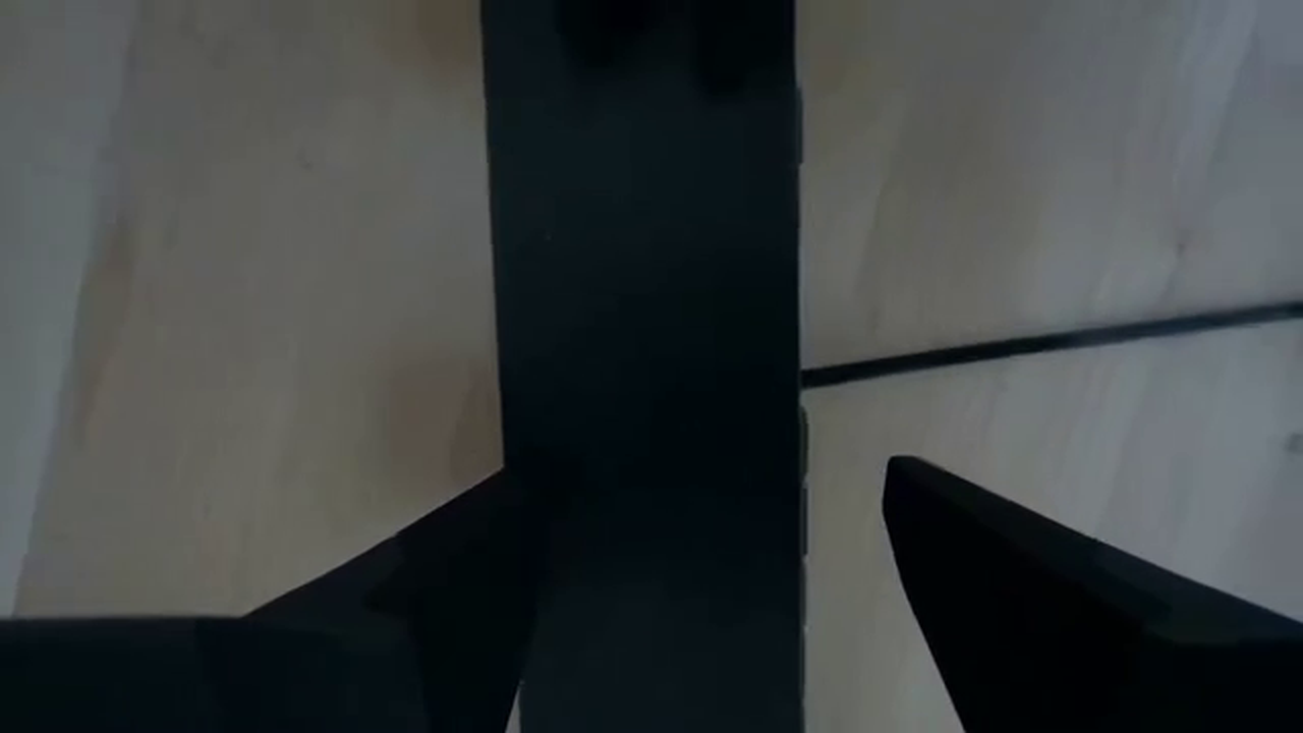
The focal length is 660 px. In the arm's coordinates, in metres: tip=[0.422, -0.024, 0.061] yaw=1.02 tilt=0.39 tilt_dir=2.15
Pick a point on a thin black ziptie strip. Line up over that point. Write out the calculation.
Thin black ziptie strip: pixel (835, 375)
Where the gripper would land: (723, 482)
Error right in the picture ≈ 0.044 m
Error up in the picture ≈ 0.016 m
Picture right, in the arm's axes = (cos(yaw), sin(yaw)) = (cos(1.02), sin(1.02)) = (0.523, 0.852)
Picture up, in the arm's axes = (-sin(yaw), cos(yaw)) = (-0.852, 0.523)
Move = error right × picture right + error up × picture up = 0.044 × (0.523, 0.852) + 0.016 × (-0.852, 0.523) = (0.009, 0.046) m
Goal = tip + move = (0.422, -0.024) + (0.009, 0.046) = (0.431, 0.022) m
Length of the move = √(0.009² + 0.046²) = 0.047 m
Lined up before the move (within 0.02 m)? 0.047 ≥ 0.02, so no
